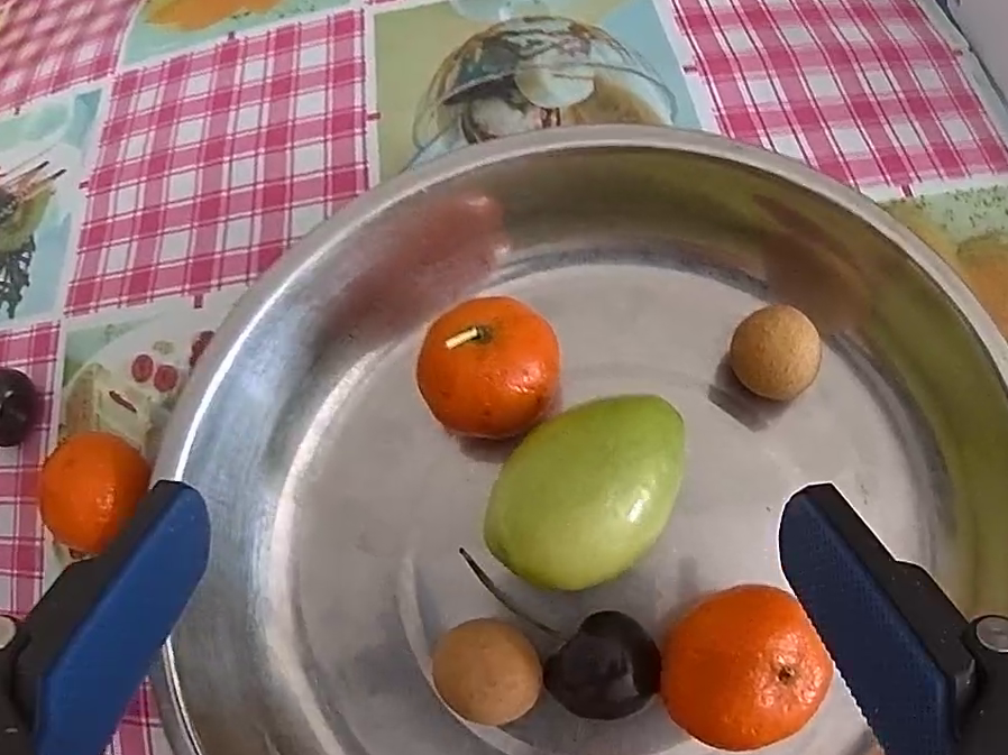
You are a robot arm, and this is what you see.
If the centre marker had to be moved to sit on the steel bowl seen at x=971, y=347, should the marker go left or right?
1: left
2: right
2: right
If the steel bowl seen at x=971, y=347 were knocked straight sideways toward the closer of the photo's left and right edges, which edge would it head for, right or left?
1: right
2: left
1: right
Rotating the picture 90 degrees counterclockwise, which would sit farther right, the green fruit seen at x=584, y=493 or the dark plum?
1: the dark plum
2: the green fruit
1: the dark plum
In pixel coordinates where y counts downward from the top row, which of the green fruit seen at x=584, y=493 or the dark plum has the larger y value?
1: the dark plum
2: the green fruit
1: the dark plum
